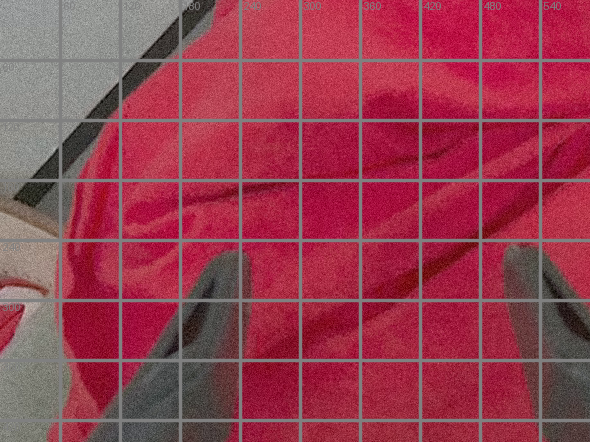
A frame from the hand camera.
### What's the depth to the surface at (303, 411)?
About 17.5 cm from the camera.

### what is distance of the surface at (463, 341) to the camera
It's about 17.2 cm away.

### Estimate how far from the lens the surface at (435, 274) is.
Maybe 17.9 cm.

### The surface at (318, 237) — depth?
Somewhere near 18.2 cm.

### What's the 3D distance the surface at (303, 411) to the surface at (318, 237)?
4.7 cm or so.

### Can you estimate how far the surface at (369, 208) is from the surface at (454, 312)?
About 3.8 cm, straight-line.

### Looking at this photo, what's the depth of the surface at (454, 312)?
Roughly 17.4 cm from the viewpoint.

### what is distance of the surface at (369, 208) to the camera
The depth is 18.3 cm.

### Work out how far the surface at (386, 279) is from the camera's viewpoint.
The surface at (386, 279) sits about 17.8 cm away.

